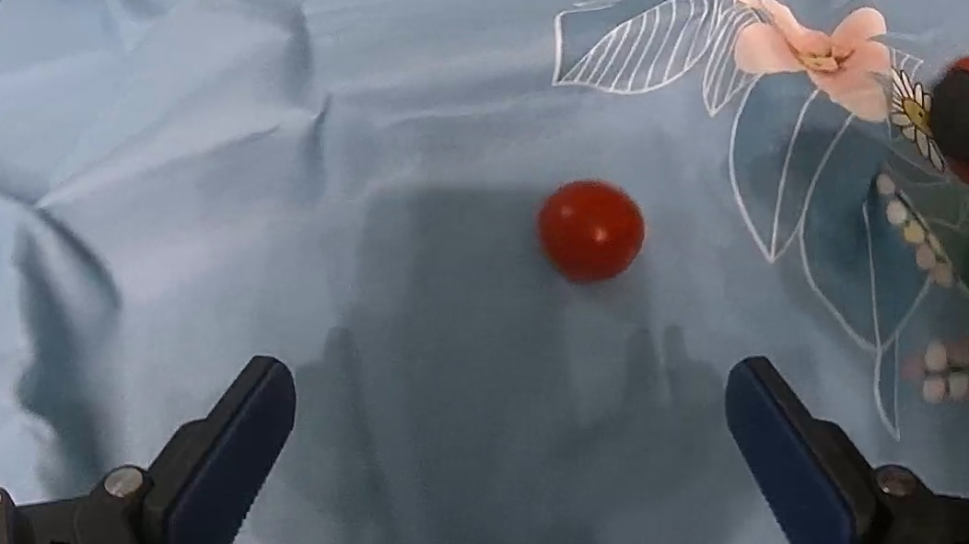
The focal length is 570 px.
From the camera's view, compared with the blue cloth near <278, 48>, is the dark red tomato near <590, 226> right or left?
Right
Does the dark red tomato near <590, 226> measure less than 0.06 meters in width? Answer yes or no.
Yes
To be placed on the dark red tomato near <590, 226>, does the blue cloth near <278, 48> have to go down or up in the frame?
Down
